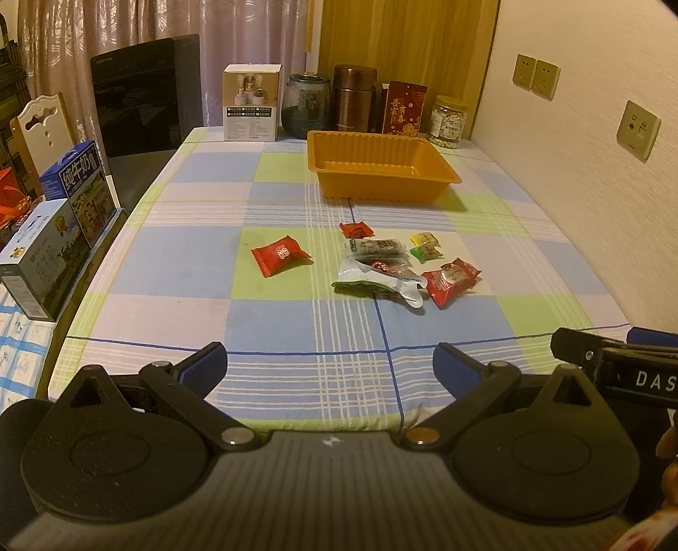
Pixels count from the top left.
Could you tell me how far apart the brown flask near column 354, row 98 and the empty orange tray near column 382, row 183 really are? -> 33.4 cm
